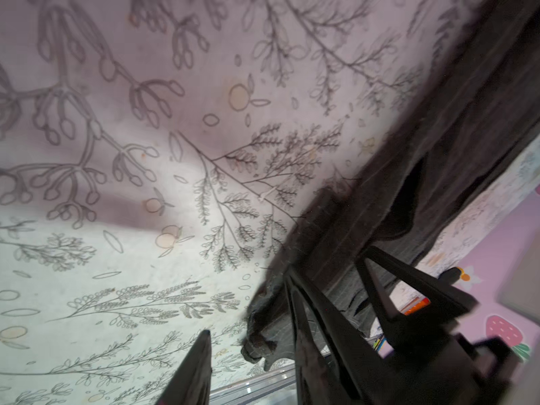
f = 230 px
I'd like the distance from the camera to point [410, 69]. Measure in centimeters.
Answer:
Maybe 13.0cm.
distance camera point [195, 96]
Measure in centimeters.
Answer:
Depth: 8.0cm.
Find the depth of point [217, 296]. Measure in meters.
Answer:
Somewhere near 0.151m.
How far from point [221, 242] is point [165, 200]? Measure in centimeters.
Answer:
Somewhere around 4.2cm.
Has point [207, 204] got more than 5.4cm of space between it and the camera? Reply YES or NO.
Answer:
YES
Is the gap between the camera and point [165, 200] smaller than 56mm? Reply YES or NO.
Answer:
NO
